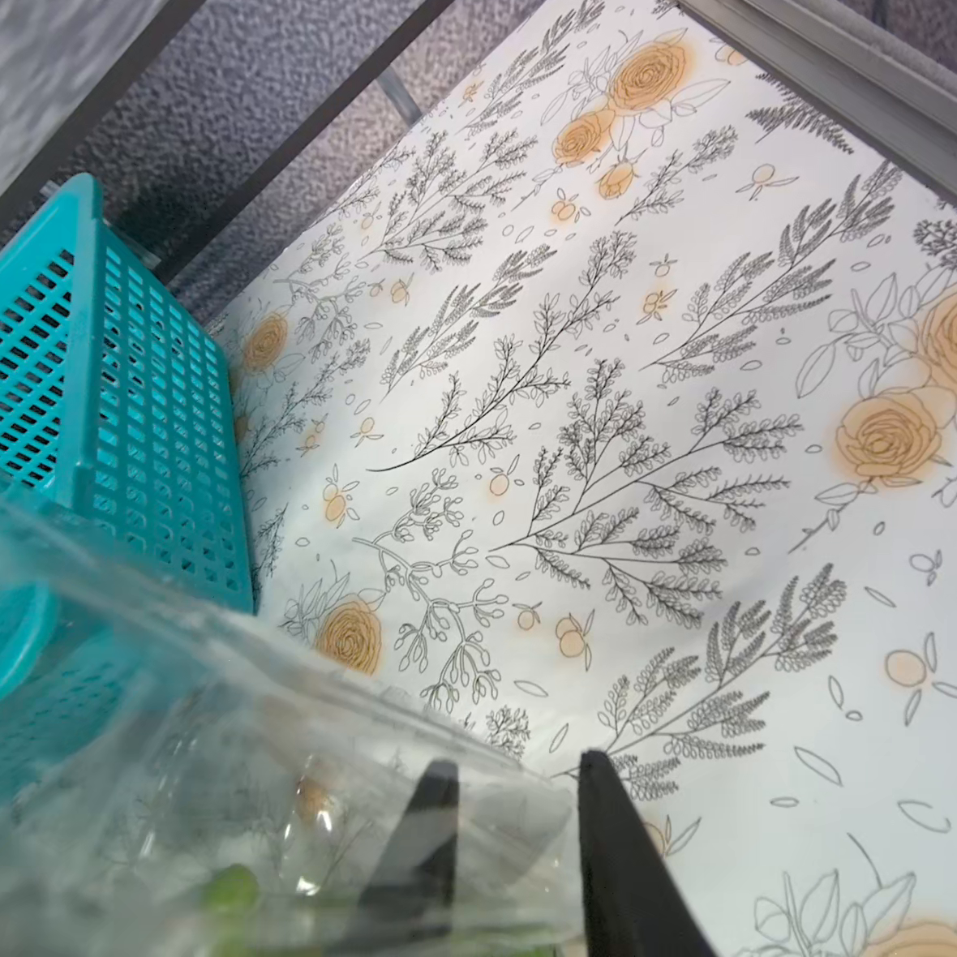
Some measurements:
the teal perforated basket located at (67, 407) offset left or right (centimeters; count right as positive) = -17.2
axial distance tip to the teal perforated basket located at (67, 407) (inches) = 5.3
